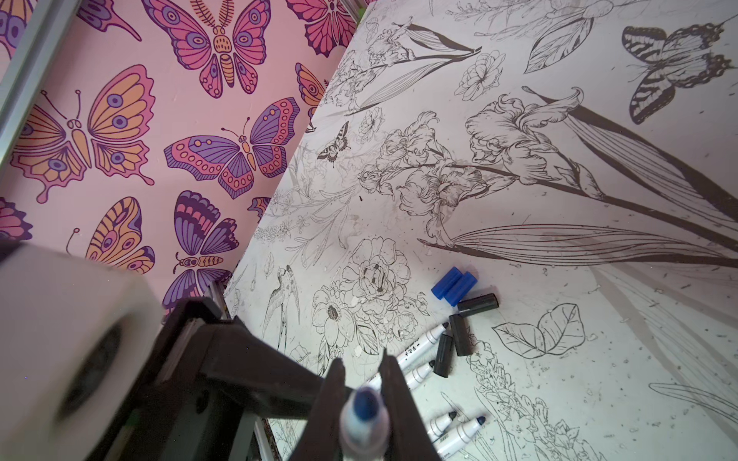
Treating the picture as a map oriented with north at the top, which is further south: the blue pen cap located at 439,290 or the white pen located at 459,436? the white pen
A list sorted from nearest to farthest from the camera puts the white-barrelled blue-tipped marker pen located at 365,417 before the blue pen cap located at 439,290. Is that order correct or wrong? correct
If y grows downward from the top of the photo, does the white pen located at 459,436 have a smaller y than the blue pen cap located at 439,290? no
